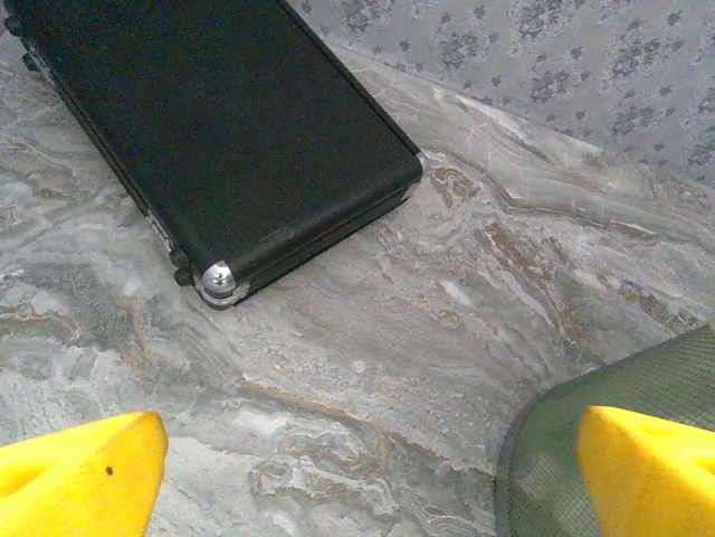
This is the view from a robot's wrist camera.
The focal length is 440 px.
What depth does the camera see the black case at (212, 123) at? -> 31.9 cm
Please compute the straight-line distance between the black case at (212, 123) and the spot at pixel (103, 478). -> 29.1 cm
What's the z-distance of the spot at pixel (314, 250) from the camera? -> 33.4 cm
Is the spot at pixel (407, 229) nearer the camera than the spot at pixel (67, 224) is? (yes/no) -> No
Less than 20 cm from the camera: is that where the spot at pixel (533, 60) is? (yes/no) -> No
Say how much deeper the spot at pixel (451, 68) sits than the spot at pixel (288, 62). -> 14.4 cm
